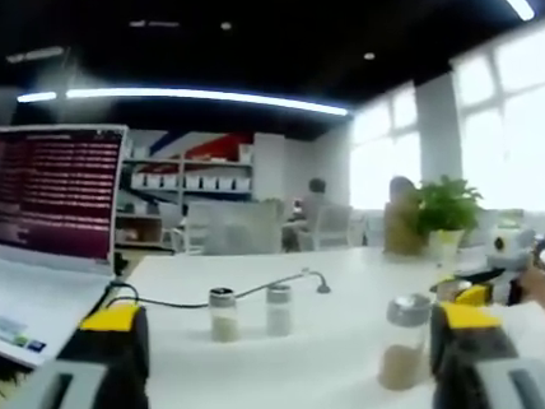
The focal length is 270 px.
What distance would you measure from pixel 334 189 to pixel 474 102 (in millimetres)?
3236

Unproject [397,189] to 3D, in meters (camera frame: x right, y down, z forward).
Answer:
(0.871, -0.101, 1.705)

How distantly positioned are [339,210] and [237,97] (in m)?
2.186

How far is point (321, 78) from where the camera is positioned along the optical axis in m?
3.323

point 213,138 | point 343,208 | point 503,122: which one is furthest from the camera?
point 213,138

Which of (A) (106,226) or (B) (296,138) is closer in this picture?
(A) (106,226)

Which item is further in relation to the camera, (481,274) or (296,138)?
(296,138)

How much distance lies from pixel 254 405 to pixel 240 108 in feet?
16.890

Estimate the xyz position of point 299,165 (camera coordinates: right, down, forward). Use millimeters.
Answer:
(587, -849, 5663)

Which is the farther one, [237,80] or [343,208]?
[237,80]

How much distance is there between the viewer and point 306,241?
2.938 metres

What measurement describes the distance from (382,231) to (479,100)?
2.142m

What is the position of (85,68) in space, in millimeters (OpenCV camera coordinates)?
(-2491, -1719, 2501)

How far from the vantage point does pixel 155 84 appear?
133.20 inches

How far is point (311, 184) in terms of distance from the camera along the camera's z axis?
128.88 inches

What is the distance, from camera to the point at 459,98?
7.419 ft

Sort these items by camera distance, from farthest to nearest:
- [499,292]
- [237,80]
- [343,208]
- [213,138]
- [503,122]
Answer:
[213,138]
[237,80]
[343,208]
[503,122]
[499,292]

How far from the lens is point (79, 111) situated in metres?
3.956

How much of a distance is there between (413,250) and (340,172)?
387.0 centimetres

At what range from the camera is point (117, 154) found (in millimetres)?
380

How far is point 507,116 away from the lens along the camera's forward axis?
170.0 cm

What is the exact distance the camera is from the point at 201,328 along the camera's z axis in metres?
0.457

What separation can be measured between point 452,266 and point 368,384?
770 millimetres
